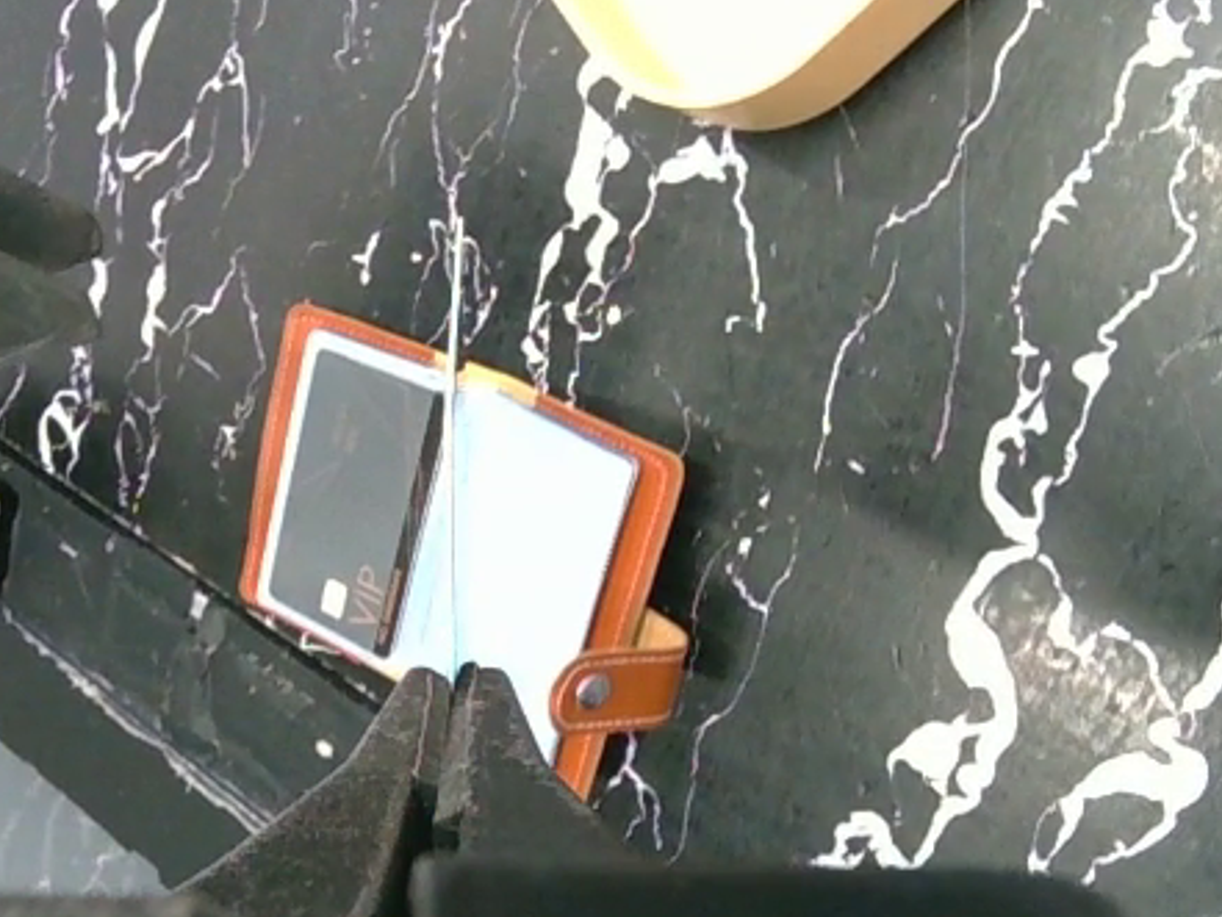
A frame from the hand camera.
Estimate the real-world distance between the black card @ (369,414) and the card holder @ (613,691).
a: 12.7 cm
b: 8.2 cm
a: 12.7 cm

